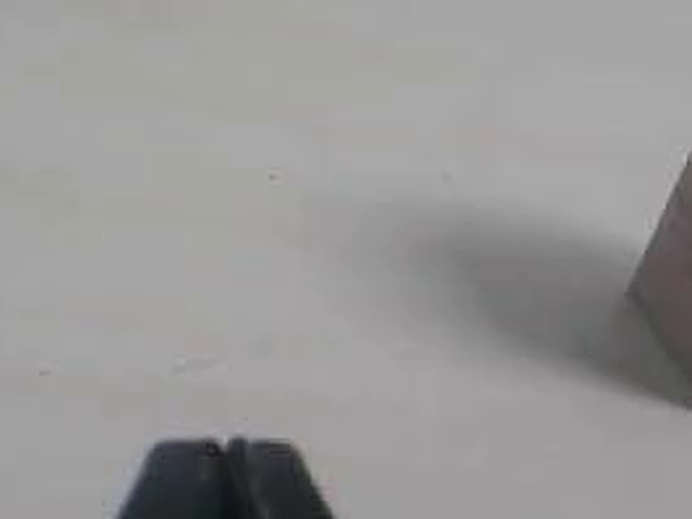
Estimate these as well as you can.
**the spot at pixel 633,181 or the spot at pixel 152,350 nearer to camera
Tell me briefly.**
The closer one is the spot at pixel 152,350.

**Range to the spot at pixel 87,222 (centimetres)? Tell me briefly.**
Around 42.1 cm.

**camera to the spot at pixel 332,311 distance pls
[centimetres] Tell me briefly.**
That's 40.9 cm.

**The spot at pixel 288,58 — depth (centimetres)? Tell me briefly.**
Maybe 53.5 cm.

